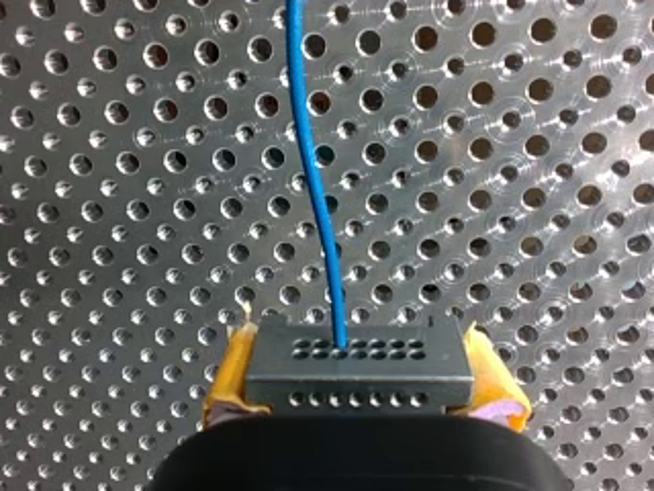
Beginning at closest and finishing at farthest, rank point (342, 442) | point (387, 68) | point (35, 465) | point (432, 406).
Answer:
point (342, 442) < point (432, 406) < point (387, 68) < point (35, 465)

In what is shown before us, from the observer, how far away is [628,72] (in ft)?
0.703

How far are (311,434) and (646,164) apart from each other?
0.195 m

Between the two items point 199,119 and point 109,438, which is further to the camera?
point 109,438

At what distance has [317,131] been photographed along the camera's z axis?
238mm

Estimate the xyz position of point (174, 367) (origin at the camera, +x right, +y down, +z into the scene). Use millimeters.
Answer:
(-72, 58, 294)

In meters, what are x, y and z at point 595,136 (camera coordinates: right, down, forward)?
(0.100, -0.040, 0.226)

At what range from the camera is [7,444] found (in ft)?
1.065

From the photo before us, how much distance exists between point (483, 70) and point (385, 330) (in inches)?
5.29

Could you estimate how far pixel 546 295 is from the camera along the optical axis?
0.818 ft

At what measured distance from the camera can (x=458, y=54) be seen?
0.220 m

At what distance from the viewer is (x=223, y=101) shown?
0.796 ft

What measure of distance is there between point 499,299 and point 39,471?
25.3cm

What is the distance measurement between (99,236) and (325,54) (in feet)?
0.408

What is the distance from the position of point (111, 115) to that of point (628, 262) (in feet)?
0.696

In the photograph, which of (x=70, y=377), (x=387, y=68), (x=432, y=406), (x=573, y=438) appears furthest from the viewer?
(x=70, y=377)

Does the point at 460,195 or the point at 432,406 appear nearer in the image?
the point at 432,406

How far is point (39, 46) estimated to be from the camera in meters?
0.241

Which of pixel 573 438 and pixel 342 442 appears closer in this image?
pixel 342 442

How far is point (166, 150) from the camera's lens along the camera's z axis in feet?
0.818

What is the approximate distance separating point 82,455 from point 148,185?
154mm

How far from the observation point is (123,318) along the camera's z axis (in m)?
0.282

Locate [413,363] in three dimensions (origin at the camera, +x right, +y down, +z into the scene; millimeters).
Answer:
(16, 22, 112)
